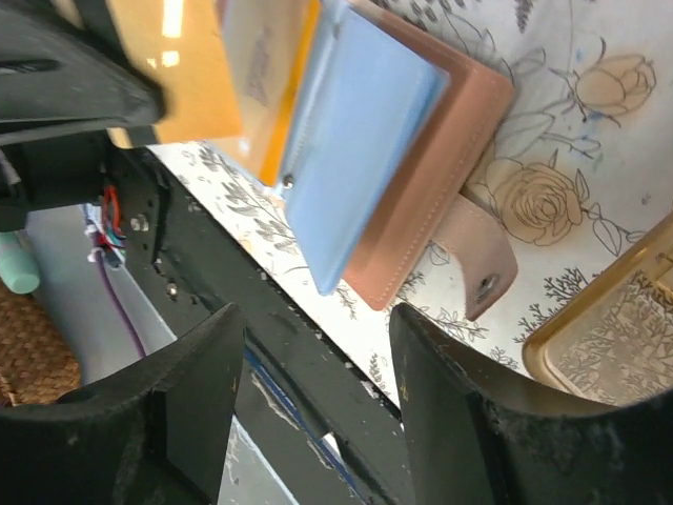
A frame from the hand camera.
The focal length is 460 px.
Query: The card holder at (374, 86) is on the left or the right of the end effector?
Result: Confirmed: right.
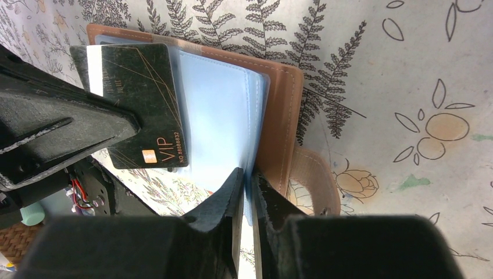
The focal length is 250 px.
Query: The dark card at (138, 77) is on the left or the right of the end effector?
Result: Confirmed: left.
